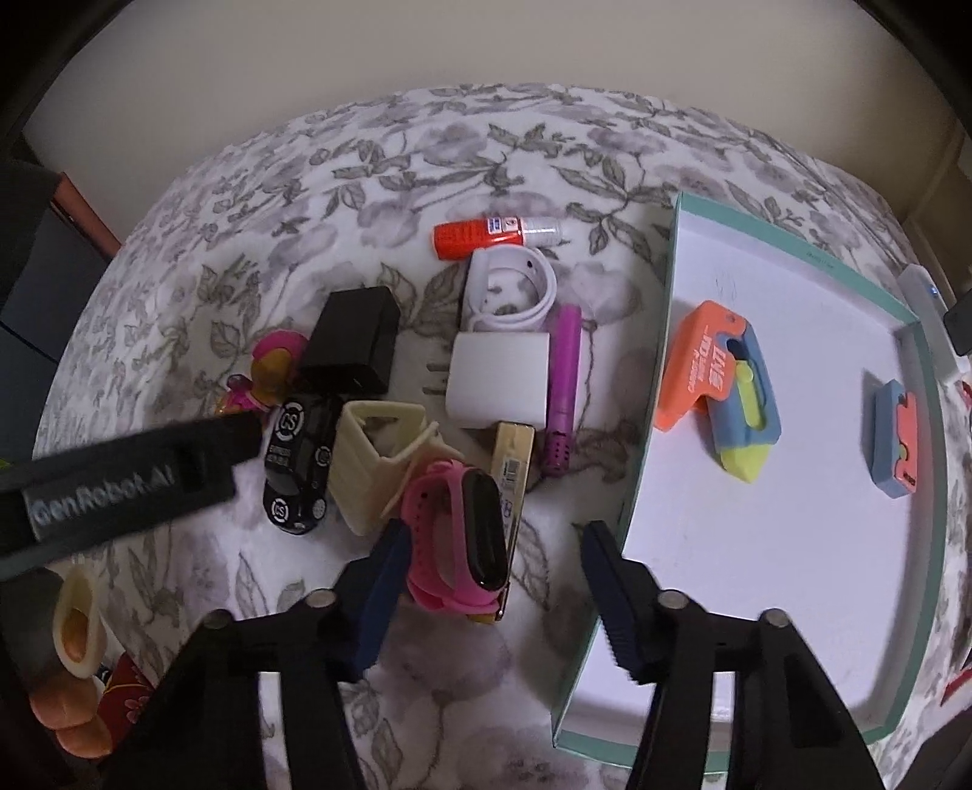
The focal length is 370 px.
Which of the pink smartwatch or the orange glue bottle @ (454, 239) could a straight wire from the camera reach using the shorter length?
the pink smartwatch
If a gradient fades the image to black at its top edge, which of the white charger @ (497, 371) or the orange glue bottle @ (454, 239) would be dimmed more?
the orange glue bottle
